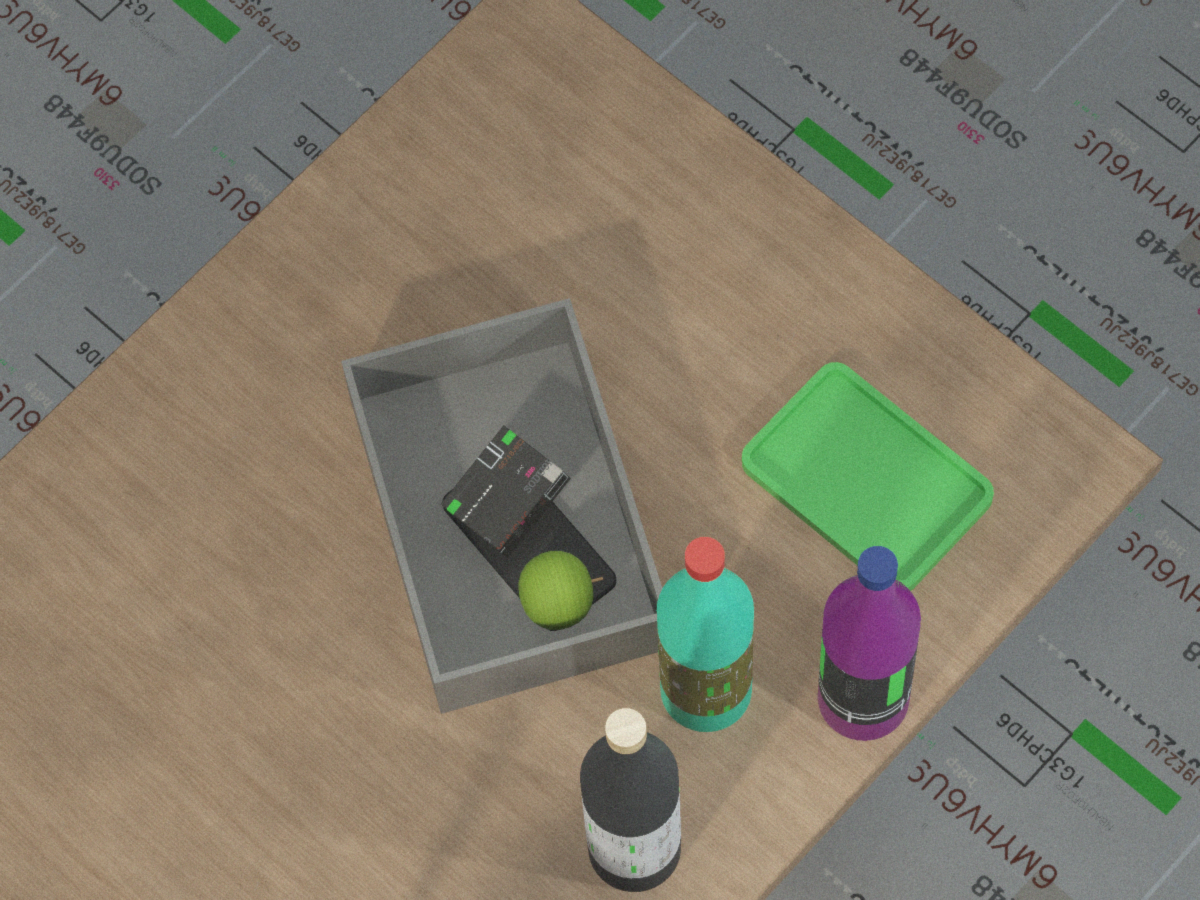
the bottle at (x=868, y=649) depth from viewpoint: 2.82 metres
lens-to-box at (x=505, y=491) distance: 3.04 metres
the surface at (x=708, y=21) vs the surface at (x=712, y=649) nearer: the surface at (x=712, y=649)
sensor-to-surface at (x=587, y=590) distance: 2.99 metres
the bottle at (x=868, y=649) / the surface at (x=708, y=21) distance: 1.62 metres
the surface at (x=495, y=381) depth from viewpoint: 3.13 metres
